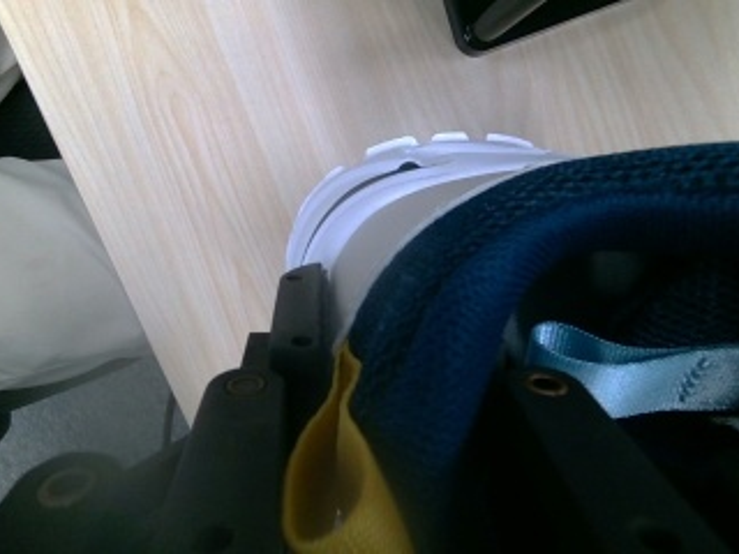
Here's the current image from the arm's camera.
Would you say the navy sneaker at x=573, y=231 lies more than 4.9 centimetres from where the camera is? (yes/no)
Yes.
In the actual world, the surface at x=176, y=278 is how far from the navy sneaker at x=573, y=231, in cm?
About 25.6 centimetres.
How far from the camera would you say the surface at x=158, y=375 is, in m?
About 0.975 metres.
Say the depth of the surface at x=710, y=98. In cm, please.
About 31.4 centimetres.
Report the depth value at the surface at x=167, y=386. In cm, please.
About 98.2 centimetres.
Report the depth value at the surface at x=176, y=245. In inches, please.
About 11.3 inches.
